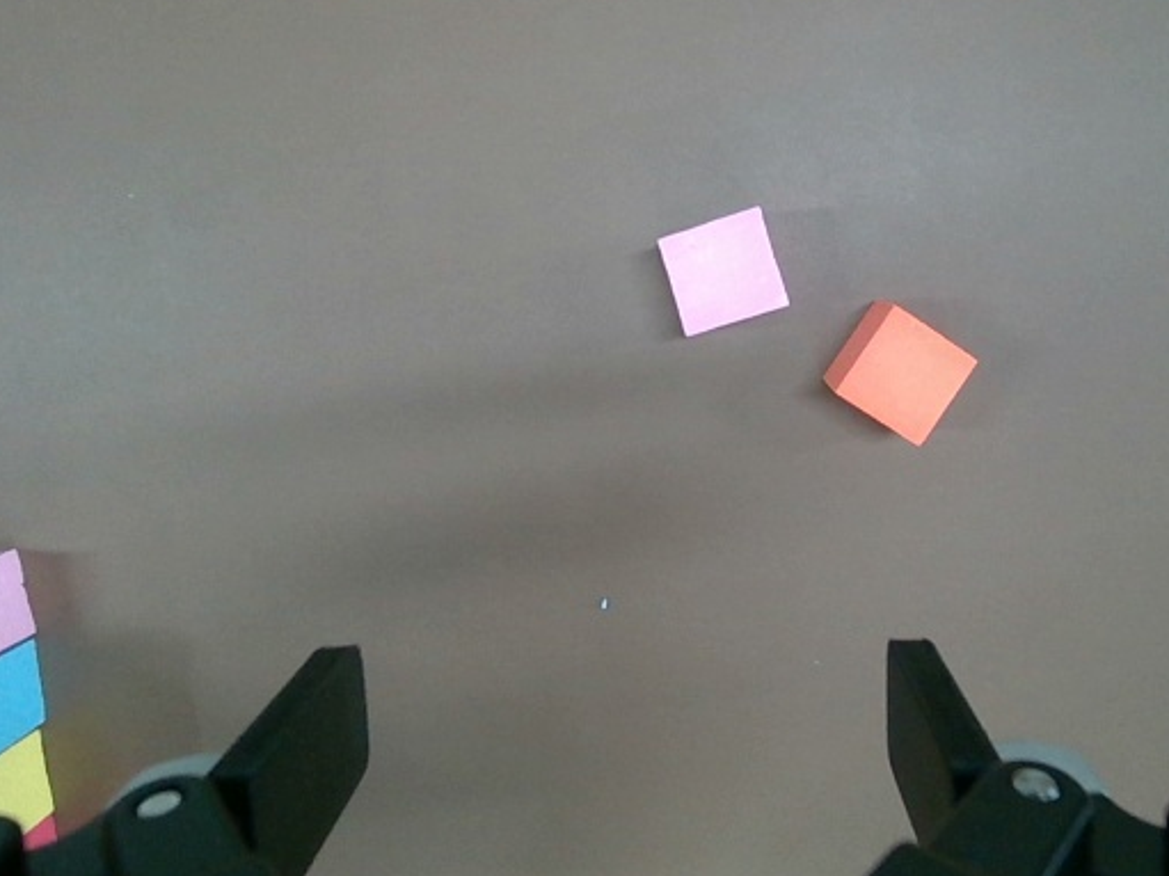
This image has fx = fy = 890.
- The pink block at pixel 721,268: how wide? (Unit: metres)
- 0.062 m
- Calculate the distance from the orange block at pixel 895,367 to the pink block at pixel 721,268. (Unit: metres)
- 0.116 m
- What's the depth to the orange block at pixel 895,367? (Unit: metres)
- 0.515 m
